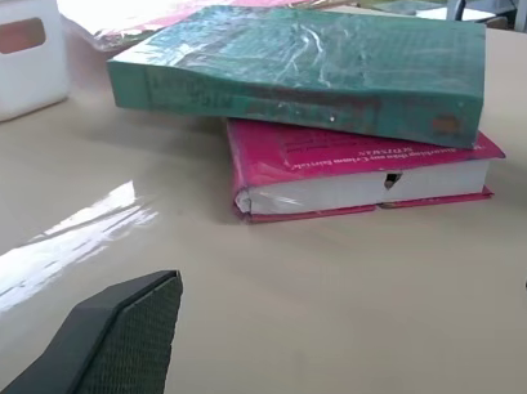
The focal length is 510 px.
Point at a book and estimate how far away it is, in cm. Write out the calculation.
Location: (396, 77)
Edges: (129, 49), (482, 87)
Apparent size = √((482 − 129)² + (87 − 49)²) = 355 px
Physical size ≈ 22.3 cm
Depth = focal length × physical size ÷ apparent size = 510 × 22.3 ÷ 355 = 32.0 cm
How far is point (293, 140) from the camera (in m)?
0.295
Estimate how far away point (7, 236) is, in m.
0.261
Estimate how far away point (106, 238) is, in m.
0.263
